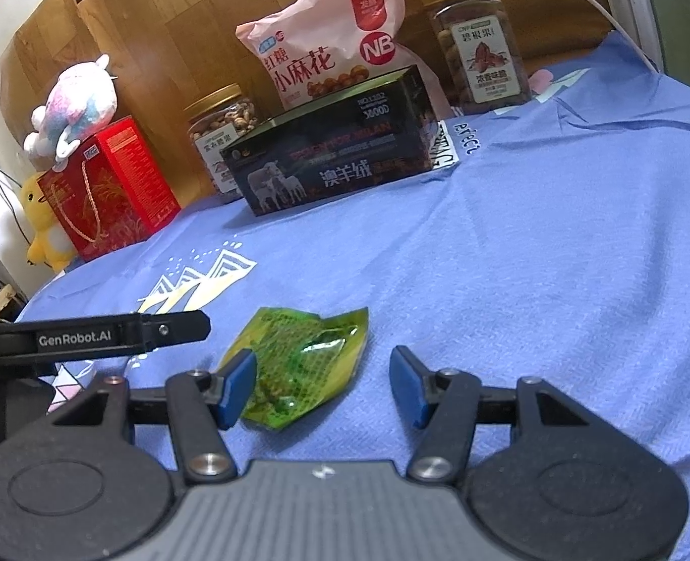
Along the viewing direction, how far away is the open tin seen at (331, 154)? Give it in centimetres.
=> 33.0 centimetres from the camera.
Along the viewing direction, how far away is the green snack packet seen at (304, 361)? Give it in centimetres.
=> 15.8 centimetres from the camera.
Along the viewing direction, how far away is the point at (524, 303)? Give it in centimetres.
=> 15.9 centimetres from the camera.
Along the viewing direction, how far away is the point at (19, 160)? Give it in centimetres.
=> 61.1 centimetres from the camera.
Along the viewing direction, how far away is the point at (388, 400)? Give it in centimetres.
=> 15.0 centimetres from the camera.
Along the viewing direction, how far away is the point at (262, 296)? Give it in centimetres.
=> 25.2 centimetres from the camera.
